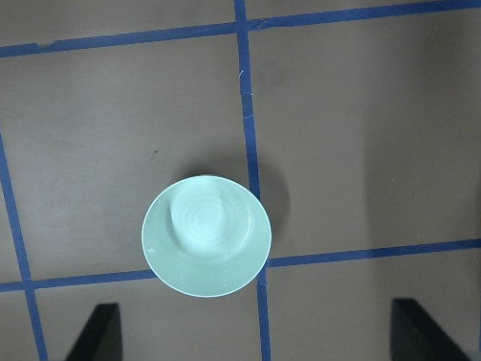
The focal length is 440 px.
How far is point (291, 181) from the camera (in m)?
0.443
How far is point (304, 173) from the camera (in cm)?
44.1
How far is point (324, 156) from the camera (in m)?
0.437
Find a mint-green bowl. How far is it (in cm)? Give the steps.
Pixel: (206, 231)
Endpoints: (149, 208), (263, 265)
Size in pixels = √((263 − 149)² + (265 − 208)²) = 127 px
Real size ≈ 11.9 cm
Distance from the camera = focal length × real size / size in pixels = 440 × 11.9 / 127 = 41.2 cm
